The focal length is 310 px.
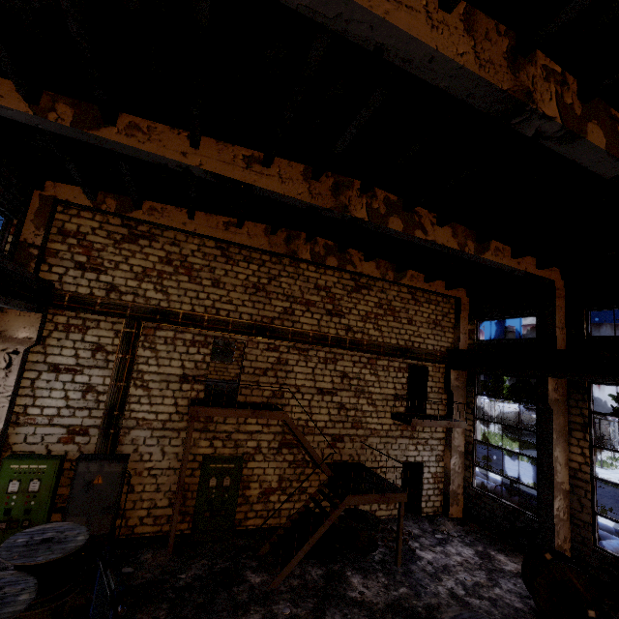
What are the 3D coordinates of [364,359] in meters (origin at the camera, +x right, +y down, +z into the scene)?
(2.40, 2.18, 13.57)

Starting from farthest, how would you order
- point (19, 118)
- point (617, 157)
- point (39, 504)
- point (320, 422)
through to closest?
point (320, 422)
point (39, 504)
point (19, 118)
point (617, 157)

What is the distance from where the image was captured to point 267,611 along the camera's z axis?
24.6 ft

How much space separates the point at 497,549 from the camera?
11602mm

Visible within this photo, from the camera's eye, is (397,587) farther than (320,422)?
No

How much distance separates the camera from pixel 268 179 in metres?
7.79

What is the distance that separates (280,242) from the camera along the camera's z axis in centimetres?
1234

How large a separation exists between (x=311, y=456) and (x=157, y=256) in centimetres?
917

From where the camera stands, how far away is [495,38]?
4.49 metres

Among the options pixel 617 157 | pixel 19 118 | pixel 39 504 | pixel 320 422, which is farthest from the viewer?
pixel 320 422

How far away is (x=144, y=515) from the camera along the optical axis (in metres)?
9.93

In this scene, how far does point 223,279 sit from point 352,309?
5.61 metres

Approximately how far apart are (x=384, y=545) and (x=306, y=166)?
1268cm

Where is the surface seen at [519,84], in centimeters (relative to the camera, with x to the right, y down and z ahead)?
(311, -333, 458)

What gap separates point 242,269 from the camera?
12.0 metres

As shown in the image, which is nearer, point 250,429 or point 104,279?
point 104,279

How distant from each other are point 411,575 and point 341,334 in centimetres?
825

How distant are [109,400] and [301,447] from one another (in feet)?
22.6

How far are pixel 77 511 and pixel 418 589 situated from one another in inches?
396

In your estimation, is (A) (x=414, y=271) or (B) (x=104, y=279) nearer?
(B) (x=104, y=279)

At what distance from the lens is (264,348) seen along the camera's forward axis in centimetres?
1199

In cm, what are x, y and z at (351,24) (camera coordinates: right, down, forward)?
(52, -352, 382)

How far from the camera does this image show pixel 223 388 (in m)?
15.3
